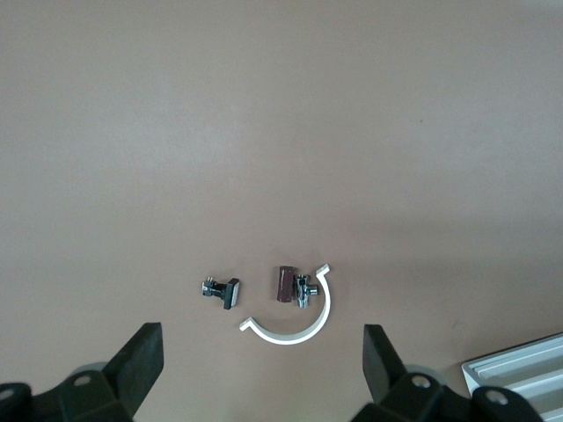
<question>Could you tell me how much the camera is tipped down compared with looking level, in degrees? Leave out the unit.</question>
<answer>83</answer>
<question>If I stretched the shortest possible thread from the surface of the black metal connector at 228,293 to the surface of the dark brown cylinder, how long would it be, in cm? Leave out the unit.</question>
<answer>6.9</answer>
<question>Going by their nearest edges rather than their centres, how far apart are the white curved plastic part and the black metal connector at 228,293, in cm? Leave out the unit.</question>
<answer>3.8</answer>
